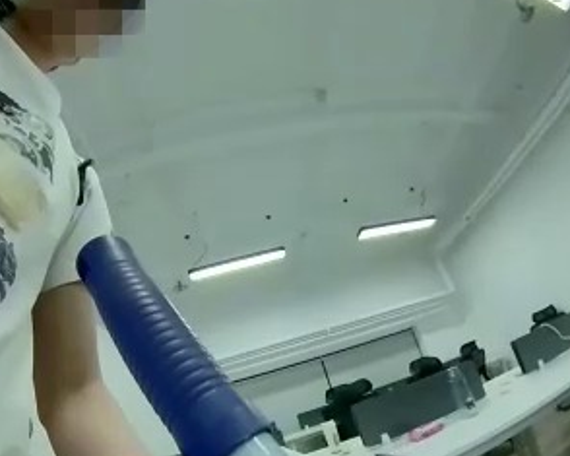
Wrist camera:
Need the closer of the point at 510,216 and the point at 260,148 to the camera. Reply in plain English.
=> Looks like the point at 260,148.
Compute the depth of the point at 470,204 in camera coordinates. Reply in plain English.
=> About 4.5 m.
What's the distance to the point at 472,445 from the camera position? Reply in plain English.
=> It's roughly 0.8 m from the lens.
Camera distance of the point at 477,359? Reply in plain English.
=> Close to 3.9 m.
